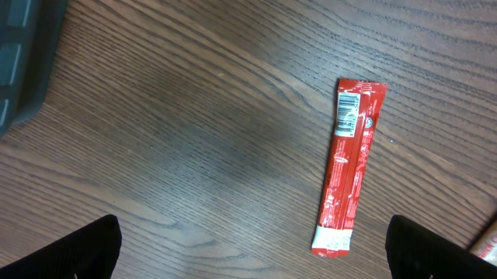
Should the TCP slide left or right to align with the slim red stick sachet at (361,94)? right
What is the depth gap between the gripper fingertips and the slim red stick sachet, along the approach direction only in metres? 0.113 metres
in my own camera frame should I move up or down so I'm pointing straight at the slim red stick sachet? up
